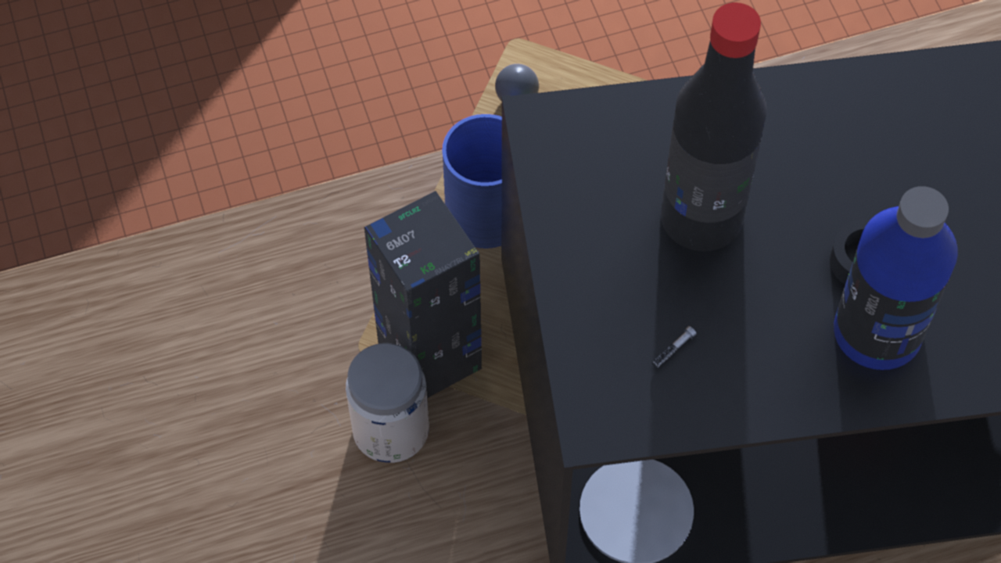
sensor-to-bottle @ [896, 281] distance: 1.21 m
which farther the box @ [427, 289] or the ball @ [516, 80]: the ball
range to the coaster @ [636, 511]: 1.52 m
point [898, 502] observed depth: 1.52 m
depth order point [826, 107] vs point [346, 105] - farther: point [346, 105]
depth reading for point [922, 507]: 1.52 m
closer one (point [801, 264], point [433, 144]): point [801, 264]
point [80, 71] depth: 2.59 m
